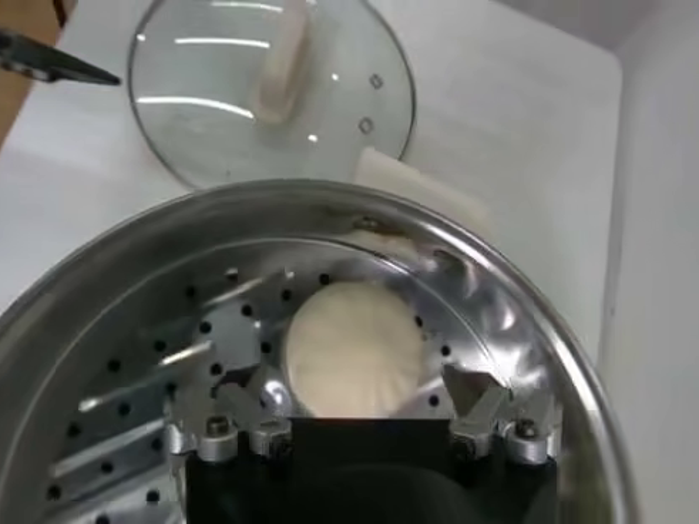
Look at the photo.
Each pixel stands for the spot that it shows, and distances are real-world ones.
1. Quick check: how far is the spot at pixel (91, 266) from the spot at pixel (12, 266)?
256 millimetres
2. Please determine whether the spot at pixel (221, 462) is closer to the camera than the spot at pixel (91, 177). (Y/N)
Y
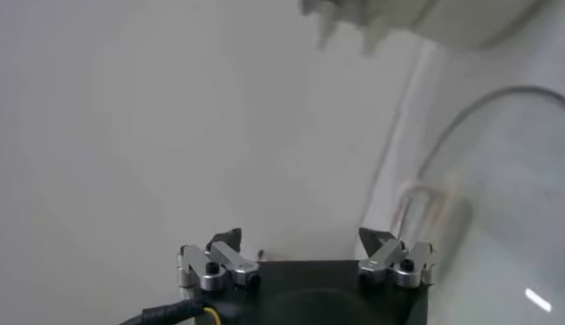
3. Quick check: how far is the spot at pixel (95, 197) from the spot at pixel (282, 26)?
671 millimetres
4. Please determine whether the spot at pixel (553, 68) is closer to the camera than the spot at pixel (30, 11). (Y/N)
Y
